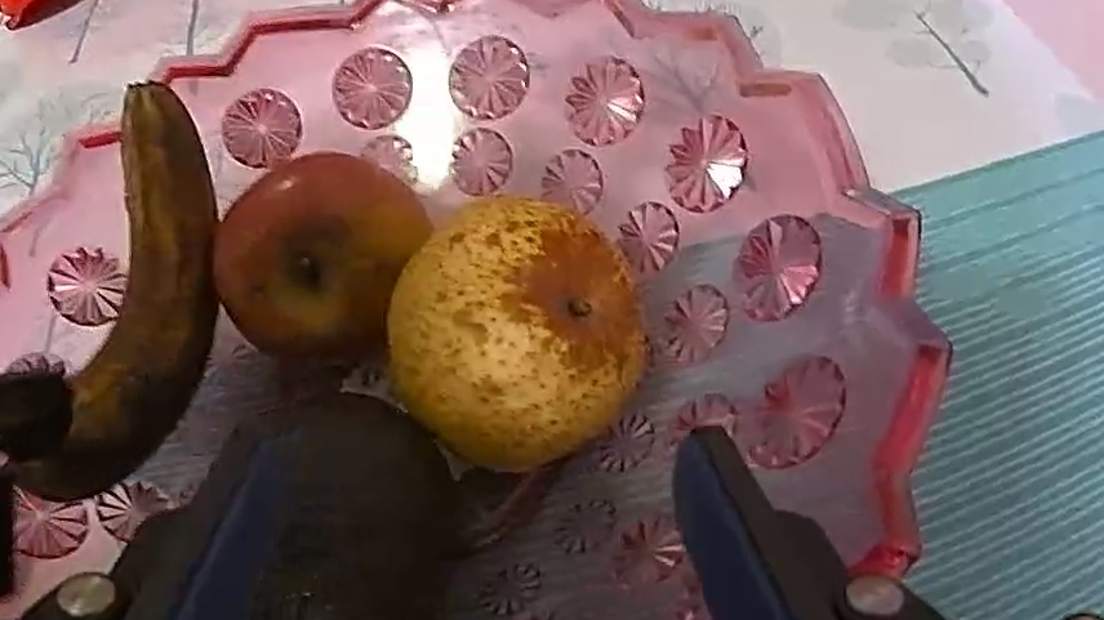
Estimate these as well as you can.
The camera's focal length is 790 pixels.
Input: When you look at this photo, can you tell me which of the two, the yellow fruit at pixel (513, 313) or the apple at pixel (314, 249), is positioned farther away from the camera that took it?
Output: the apple
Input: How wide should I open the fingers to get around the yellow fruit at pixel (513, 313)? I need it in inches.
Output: 2.6 inches
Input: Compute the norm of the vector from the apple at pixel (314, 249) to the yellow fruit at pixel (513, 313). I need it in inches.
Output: 2.6 inches
